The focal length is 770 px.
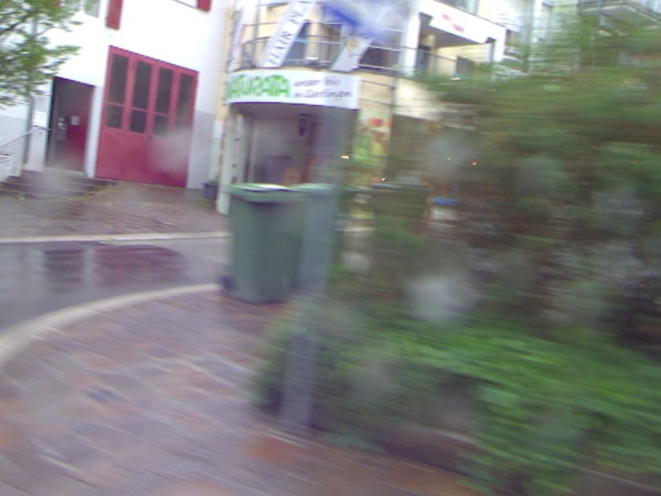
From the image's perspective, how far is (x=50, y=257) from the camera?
9.63 metres

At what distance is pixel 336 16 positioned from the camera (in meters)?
4.04

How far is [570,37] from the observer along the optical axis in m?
5.04

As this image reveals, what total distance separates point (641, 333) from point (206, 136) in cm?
1951

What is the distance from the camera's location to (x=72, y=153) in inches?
791

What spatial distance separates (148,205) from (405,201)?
43.8 feet

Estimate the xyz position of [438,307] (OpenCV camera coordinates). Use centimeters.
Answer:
(63, 34, 480)

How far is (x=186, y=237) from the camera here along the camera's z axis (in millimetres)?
12513

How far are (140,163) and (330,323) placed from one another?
17.7 meters

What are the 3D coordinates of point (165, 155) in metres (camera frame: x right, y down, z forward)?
(-4.86, -2.63, 22.11)

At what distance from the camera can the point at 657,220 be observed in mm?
4224

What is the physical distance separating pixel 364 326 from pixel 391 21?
1710 mm

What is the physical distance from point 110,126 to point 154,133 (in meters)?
1.58

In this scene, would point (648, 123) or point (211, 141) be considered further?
point (211, 141)

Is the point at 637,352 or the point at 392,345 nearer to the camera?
the point at 392,345

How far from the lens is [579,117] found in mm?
4338

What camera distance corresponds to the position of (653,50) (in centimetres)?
416

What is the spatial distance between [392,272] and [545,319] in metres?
0.94

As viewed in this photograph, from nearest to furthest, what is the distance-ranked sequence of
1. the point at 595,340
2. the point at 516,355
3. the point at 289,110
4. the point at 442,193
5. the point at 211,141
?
the point at 516,355, the point at 595,340, the point at 442,193, the point at 289,110, the point at 211,141

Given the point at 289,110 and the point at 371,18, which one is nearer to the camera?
the point at 371,18

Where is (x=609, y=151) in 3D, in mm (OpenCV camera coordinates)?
(1437, -489, 4229)

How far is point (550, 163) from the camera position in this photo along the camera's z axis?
411cm

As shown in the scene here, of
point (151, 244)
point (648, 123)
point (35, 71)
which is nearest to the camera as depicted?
point (648, 123)
